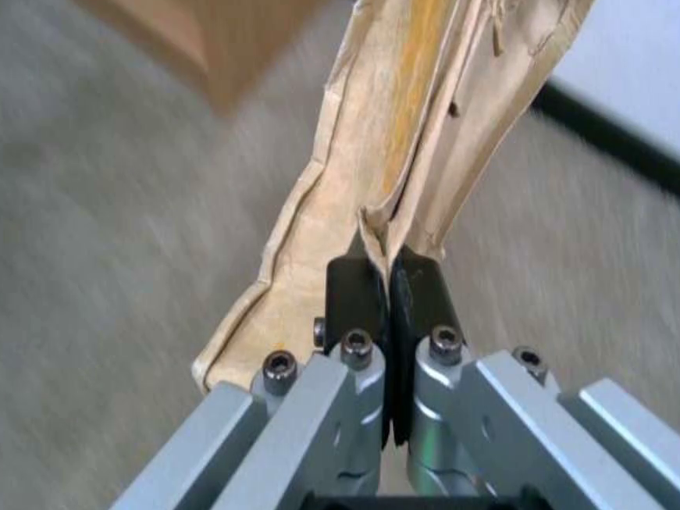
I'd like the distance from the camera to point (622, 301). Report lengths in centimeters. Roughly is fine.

46cm.

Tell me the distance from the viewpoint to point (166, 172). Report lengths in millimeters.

446mm.

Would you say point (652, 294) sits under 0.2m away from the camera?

No.

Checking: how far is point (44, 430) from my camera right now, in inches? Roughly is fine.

13in.

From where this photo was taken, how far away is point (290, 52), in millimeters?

564mm.

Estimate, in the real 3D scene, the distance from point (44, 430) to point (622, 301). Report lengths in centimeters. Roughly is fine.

62cm.

